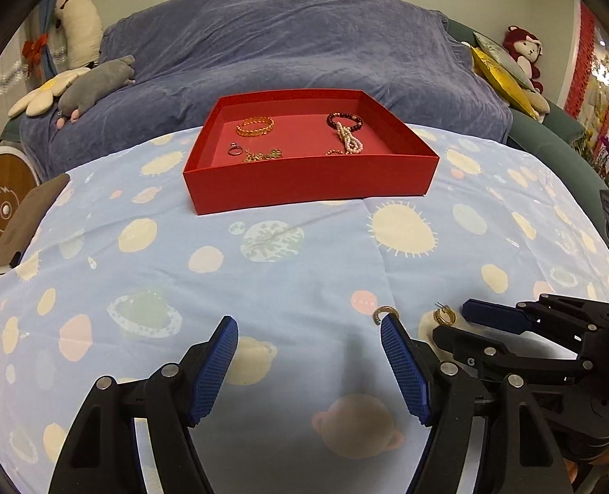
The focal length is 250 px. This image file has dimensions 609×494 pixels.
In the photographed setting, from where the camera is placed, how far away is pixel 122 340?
0.449 feet

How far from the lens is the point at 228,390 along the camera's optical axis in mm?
125

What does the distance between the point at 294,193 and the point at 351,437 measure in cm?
19.5

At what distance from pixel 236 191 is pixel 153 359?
150 millimetres

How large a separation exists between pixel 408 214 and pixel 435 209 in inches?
1.54

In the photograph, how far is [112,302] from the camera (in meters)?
0.155

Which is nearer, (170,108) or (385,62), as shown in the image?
(170,108)

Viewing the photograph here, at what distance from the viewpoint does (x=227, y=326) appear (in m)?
0.105

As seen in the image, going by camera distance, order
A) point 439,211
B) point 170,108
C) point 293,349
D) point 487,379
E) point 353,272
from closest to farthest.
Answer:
point 487,379 < point 293,349 < point 353,272 < point 439,211 < point 170,108

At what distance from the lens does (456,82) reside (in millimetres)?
809

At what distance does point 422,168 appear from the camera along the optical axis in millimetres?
217

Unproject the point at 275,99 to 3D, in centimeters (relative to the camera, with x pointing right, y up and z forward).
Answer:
(-4.8, 24.0, 35.5)

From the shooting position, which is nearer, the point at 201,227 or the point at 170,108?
the point at 201,227

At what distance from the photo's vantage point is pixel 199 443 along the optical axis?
10.1cm

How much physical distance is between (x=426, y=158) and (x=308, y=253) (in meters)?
0.147

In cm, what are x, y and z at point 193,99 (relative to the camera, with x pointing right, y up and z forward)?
(-35.6, 47.4, 63.9)

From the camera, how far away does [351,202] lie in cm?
23.4

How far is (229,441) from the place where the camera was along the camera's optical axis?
10.4cm

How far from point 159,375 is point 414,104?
98.0cm

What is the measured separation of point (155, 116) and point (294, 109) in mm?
581

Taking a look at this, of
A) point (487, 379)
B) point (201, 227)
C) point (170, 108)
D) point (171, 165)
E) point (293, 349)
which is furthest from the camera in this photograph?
point (170, 108)

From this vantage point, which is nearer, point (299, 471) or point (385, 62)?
point (299, 471)

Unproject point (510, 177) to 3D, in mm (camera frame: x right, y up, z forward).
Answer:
(362, 129, 315)
